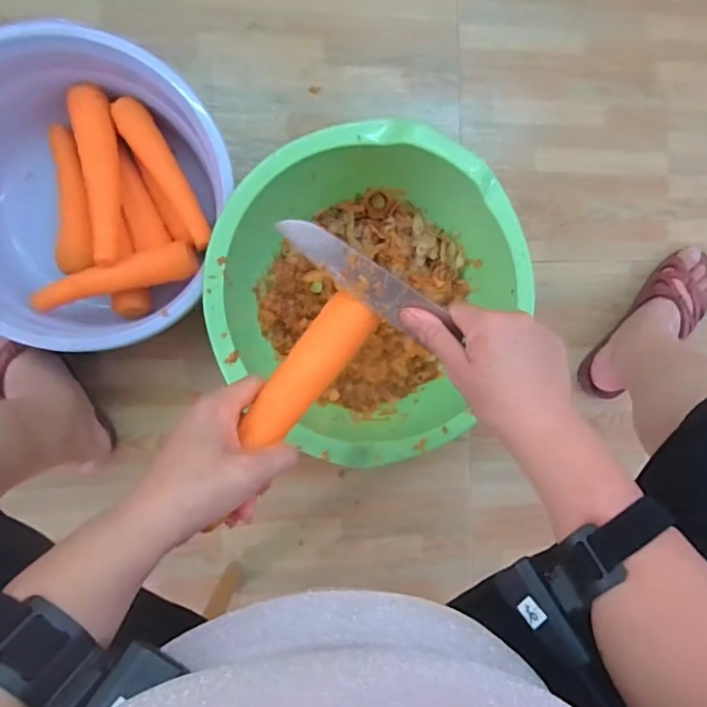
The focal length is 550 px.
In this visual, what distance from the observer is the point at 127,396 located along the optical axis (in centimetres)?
66.3

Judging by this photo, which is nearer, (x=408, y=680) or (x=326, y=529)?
(x=408, y=680)

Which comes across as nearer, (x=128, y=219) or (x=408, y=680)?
(x=408, y=680)

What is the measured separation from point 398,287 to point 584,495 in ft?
0.591

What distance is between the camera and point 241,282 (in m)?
0.602

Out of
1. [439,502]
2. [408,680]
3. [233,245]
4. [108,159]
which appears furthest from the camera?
[439,502]

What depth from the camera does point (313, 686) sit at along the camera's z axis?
0.211m

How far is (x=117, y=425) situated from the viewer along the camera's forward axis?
0.661m

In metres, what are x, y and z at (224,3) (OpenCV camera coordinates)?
(-0.145, -0.402, 0.701)

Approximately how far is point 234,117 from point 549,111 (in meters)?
0.402

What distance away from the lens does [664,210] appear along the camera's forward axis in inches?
29.37

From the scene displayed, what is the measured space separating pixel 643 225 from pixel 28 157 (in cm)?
75.0

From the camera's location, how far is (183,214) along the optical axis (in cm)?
63.2

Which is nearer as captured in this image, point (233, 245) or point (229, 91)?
point (233, 245)

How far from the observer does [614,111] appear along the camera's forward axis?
73.9 centimetres

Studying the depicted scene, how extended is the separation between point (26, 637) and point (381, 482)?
1.588ft

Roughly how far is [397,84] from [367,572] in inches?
24.28

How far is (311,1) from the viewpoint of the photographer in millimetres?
708

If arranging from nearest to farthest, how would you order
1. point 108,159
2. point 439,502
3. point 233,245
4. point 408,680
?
point 408,680, point 233,245, point 108,159, point 439,502

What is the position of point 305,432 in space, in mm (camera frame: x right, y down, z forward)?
(-46, 82, 553)

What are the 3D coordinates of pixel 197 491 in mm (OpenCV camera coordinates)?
(-85, 77, 305)

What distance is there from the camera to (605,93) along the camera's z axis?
0.739 metres

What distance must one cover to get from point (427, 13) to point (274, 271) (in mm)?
381
